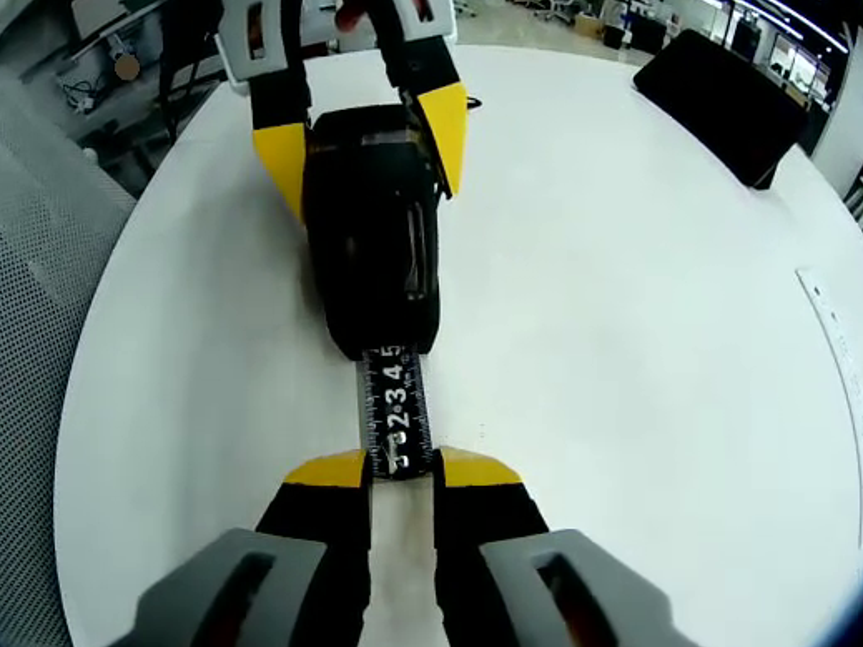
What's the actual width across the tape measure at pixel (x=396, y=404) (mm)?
24

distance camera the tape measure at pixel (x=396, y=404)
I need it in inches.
5.0

